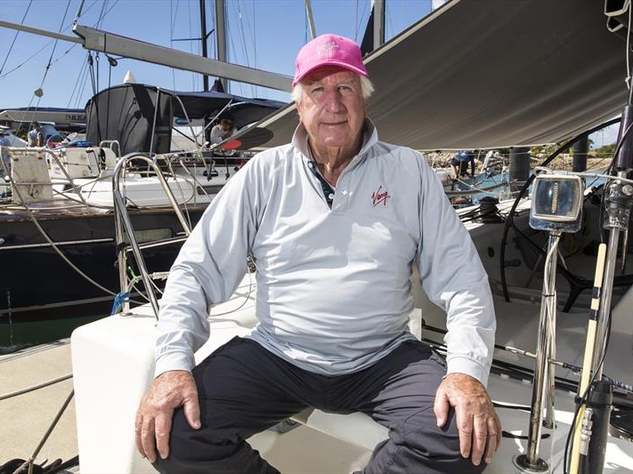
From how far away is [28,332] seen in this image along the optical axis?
262 inches

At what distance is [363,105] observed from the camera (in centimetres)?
185

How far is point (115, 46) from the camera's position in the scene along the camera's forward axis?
5.90 m

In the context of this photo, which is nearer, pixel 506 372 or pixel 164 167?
pixel 506 372

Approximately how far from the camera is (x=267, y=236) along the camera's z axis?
1.74 m

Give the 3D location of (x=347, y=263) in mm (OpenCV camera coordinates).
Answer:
(102, 87, 1625)

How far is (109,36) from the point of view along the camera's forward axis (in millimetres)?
5862

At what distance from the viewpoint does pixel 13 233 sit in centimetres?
619

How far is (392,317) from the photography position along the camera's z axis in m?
1.62

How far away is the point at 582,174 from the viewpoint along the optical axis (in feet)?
3.83

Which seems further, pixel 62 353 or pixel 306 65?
pixel 62 353

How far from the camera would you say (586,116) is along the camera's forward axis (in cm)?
428

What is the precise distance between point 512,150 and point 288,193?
20.4 ft

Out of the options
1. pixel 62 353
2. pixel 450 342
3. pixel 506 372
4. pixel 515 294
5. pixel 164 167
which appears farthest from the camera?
pixel 164 167

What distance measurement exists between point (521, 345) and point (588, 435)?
1548 mm

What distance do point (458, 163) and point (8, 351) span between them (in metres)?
14.0

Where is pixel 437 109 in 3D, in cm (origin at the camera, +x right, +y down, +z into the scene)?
(79, -83, 323)

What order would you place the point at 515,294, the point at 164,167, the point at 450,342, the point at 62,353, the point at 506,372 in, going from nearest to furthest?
the point at 450,342 → the point at 506,372 → the point at 515,294 → the point at 62,353 → the point at 164,167

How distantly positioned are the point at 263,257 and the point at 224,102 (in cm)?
792

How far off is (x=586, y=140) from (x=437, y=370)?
17.6 feet

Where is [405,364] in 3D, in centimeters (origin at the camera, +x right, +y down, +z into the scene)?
(27, 39, 153)

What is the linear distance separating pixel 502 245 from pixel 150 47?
16.1 ft
